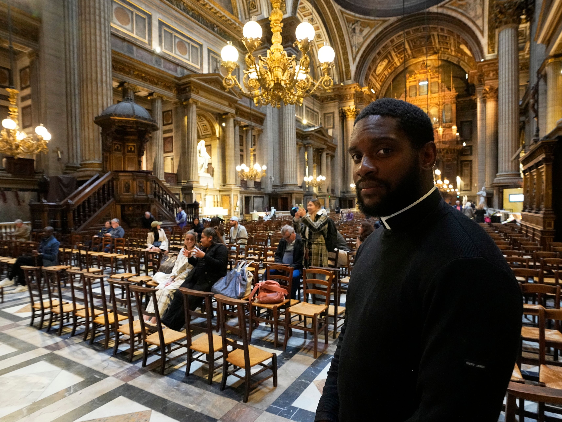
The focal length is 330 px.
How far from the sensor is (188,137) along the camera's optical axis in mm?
17915

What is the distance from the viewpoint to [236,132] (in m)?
21.4

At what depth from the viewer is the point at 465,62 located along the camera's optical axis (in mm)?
34341

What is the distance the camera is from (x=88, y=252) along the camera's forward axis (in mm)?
7135

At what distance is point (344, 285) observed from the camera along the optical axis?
257 inches

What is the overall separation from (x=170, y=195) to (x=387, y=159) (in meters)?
13.8

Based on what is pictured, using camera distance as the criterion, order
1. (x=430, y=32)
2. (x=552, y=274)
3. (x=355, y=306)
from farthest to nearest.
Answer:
(x=430, y=32), (x=552, y=274), (x=355, y=306)

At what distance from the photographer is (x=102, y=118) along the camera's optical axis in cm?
1174

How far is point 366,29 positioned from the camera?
31.4m

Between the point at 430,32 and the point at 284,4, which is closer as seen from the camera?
the point at 284,4

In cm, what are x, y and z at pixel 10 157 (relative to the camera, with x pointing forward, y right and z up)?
(1264, -1051, 207)

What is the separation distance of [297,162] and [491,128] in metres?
14.3

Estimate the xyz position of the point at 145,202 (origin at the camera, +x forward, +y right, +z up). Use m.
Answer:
(12.27, -5.10, 0.33)

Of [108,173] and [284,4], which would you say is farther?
[284,4]

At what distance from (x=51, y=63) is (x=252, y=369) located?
14248 mm

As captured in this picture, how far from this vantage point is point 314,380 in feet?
10.8

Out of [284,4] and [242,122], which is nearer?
[284,4]

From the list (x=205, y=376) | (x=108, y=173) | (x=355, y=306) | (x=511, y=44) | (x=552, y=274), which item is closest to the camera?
(x=355, y=306)

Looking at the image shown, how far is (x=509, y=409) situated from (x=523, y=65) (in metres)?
31.0

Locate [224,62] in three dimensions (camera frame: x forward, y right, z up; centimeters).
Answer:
(770, -133, 348)

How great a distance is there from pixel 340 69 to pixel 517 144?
20095 mm

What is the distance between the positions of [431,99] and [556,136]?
33.0m

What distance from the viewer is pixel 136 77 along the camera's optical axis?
51.3 ft
